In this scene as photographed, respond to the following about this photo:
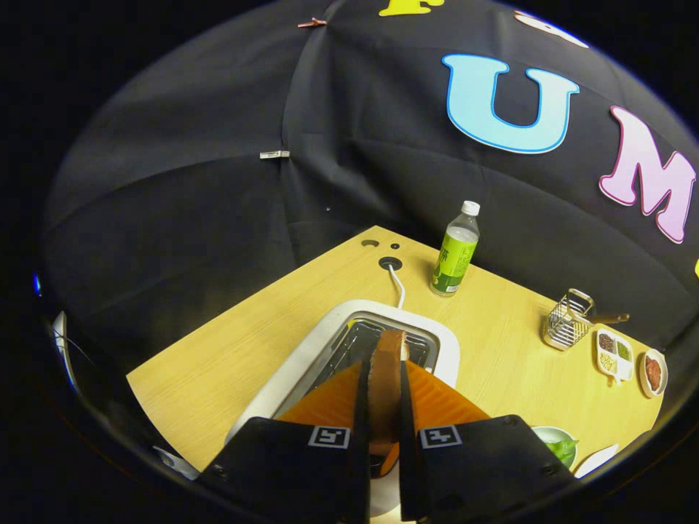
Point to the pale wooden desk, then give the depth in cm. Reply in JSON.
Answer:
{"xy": [499, 319], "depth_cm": 39.3}

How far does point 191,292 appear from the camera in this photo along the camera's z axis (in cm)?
60.9

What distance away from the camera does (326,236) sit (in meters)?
0.857

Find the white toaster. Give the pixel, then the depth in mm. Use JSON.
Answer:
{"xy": [324, 341], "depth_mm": 172}

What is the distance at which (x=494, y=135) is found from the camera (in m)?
0.394

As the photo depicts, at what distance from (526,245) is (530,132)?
32.7 cm

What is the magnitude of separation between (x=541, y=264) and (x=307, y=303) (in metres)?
0.565

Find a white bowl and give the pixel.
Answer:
[547, 434]

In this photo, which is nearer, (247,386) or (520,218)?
(247,386)

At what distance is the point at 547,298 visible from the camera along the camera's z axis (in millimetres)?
447

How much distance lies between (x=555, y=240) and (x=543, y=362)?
337mm

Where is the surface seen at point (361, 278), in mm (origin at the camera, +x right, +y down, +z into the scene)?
(25, 40, 505)

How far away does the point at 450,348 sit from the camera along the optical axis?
0.164 m

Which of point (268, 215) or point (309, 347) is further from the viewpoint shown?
point (268, 215)

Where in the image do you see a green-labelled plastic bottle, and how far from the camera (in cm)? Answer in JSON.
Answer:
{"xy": [455, 252], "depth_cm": 39.7}

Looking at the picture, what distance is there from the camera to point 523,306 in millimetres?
421

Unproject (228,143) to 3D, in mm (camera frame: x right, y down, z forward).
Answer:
(-356, -379, 531)

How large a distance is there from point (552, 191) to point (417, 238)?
416mm

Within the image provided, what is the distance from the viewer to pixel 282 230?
825mm

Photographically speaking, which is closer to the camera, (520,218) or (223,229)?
(520,218)

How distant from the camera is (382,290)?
1.549 ft
